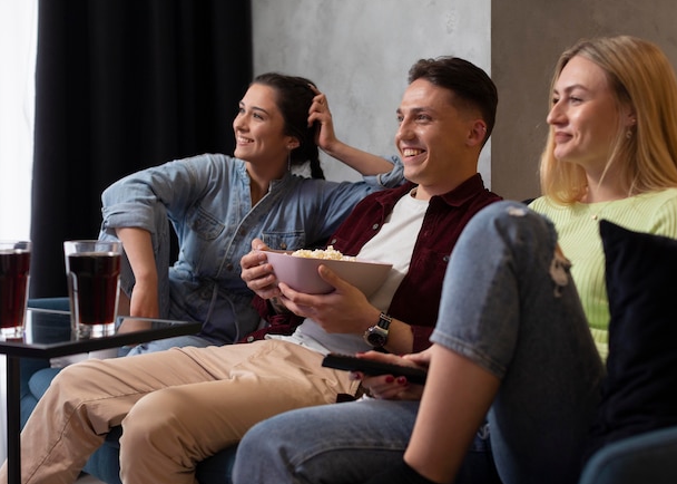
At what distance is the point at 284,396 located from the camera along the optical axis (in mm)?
1766

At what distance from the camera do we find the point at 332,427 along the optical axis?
1.41m

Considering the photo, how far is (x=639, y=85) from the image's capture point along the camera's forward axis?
1.66 m

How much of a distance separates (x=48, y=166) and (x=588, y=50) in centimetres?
204

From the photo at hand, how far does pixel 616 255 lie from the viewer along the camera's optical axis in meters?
1.28

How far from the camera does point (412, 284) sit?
187cm

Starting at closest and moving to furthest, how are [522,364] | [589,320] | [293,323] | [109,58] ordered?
1. [522,364]
2. [589,320]
3. [293,323]
4. [109,58]

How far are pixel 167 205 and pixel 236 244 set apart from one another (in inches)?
9.2

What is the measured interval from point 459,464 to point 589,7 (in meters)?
1.95

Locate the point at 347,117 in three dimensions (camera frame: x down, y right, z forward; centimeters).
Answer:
(-43, 3, 298)

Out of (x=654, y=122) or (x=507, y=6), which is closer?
(x=654, y=122)

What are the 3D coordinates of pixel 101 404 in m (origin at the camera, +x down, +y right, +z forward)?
(0.35, -0.51, 1.85)

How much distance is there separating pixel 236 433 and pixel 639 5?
207cm

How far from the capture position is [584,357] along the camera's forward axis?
49.1 inches

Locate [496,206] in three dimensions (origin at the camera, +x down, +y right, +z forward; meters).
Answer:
(-0.05, 0.23, 1.24)

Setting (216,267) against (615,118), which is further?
(216,267)

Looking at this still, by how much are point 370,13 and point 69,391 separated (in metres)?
1.65

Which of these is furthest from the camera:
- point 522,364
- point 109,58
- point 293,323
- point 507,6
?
point 109,58

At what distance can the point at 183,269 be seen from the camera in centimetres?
255

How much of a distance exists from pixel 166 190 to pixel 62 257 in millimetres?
902

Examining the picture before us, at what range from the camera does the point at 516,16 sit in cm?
251

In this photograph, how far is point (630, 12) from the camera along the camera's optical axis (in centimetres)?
286

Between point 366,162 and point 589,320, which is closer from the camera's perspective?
point 589,320
